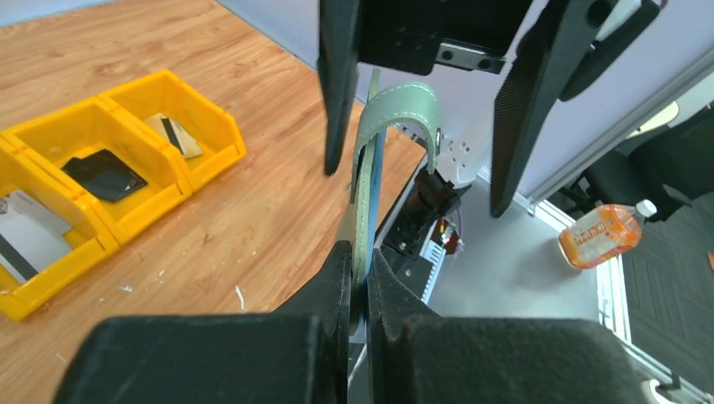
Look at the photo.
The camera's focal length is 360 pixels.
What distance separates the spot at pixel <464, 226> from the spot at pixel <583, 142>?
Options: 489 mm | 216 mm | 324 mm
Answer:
324 mm
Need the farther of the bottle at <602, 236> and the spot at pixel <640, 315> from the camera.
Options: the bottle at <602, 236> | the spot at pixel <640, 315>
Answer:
the spot at pixel <640, 315>
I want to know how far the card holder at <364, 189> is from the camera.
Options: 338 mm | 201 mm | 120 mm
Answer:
120 mm
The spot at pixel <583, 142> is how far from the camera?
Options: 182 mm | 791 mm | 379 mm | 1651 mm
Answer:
791 mm
